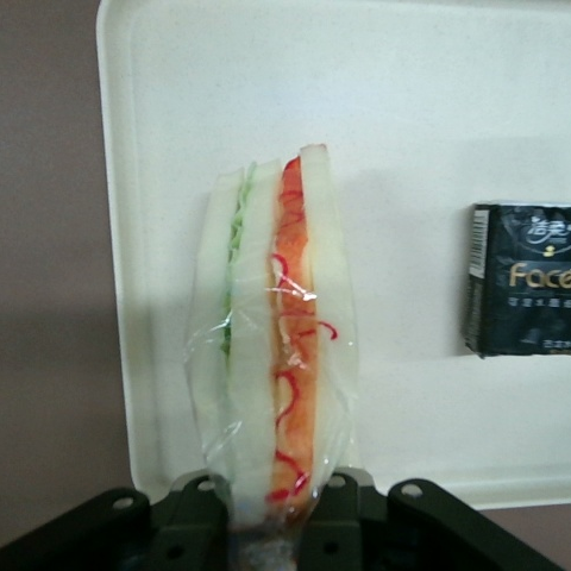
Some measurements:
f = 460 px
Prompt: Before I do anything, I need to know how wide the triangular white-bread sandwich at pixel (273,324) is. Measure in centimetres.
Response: About 4.8 centimeters.

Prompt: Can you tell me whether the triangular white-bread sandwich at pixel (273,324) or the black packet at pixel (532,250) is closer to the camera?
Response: The triangular white-bread sandwich.

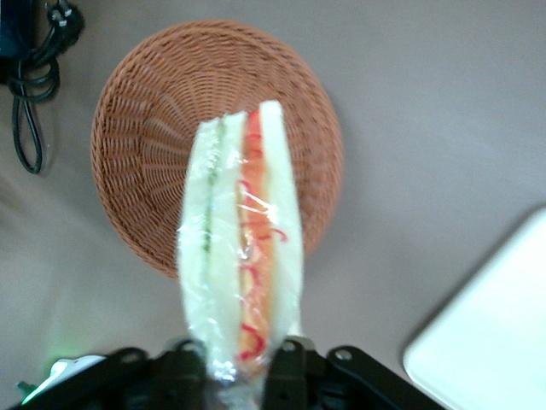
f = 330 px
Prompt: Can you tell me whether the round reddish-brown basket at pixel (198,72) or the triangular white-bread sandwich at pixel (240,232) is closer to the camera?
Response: The triangular white-bread sandwich.

